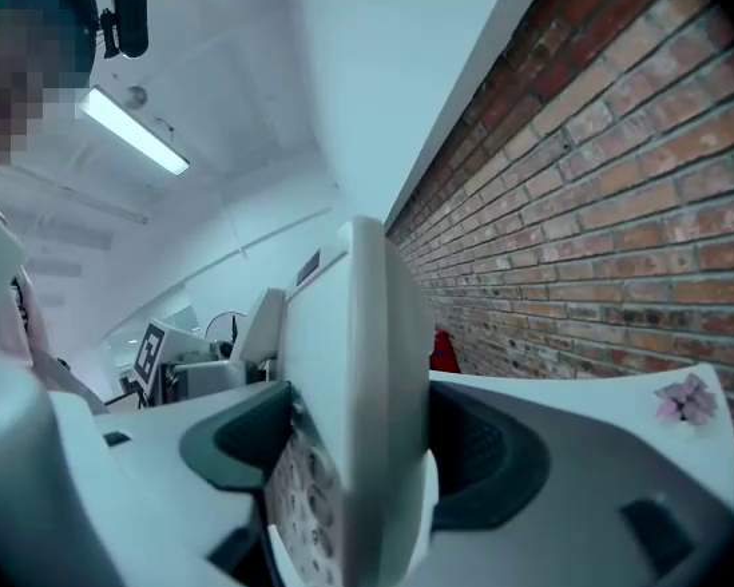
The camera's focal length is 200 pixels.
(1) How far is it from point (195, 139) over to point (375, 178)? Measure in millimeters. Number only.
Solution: 2101
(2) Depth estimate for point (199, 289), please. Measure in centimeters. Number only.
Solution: 218.7
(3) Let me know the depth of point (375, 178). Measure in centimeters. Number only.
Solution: 105.9
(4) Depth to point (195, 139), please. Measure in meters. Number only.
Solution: 1.381
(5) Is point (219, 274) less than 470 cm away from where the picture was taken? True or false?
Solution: True
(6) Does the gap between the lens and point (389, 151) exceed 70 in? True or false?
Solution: False
